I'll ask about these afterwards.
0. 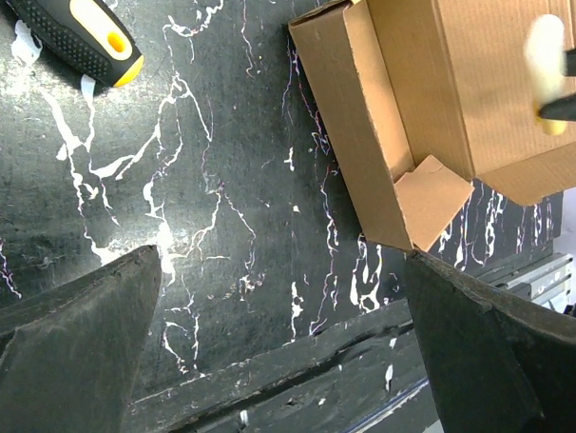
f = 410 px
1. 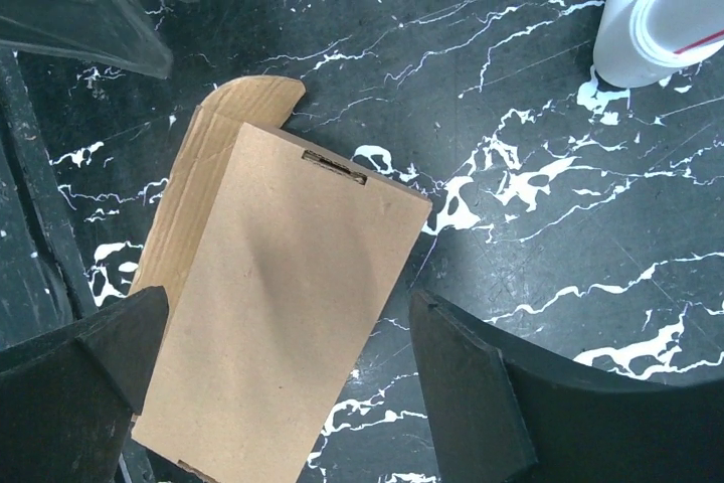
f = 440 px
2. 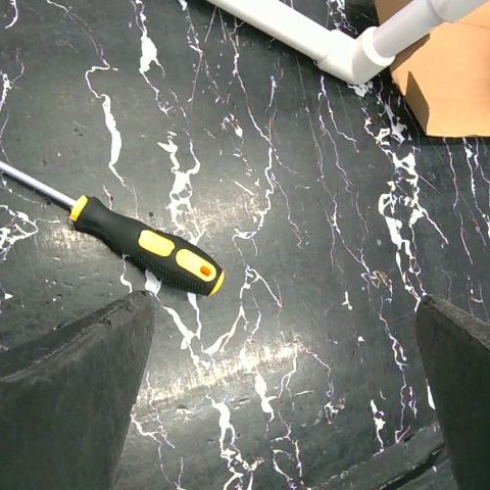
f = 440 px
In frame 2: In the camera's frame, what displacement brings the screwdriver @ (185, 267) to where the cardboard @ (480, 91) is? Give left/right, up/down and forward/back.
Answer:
Right 0.279 metres / up 0.188 metres / forward 0.206 metres.
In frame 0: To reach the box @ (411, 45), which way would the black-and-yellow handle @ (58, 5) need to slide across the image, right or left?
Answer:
Right.
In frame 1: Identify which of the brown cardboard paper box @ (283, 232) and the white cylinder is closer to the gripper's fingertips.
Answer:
The brown cardboard paper box.
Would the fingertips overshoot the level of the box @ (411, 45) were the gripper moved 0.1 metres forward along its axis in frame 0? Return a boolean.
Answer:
False
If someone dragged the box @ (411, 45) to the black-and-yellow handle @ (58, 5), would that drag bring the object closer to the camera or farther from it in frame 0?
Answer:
Closer.
